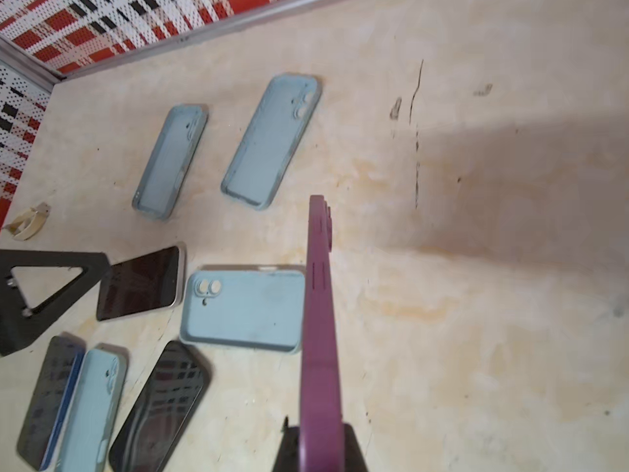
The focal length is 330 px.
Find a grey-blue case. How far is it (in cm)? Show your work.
Location: (271, 138)
Edges: (242, 202), (300, 75)
Apparent span = √((300 - 242)² + (202 - 75)²) = 140 px
Physical span ≈ 15.2 cm
Depth = focal length × physical span / apparent span = 330 × 15.2 / 140 = 35.8 cm
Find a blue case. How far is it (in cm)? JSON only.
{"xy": [249, 315], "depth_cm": 33.2}
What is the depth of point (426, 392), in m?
0.25
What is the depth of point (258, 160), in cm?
37.7
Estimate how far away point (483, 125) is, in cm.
27.8
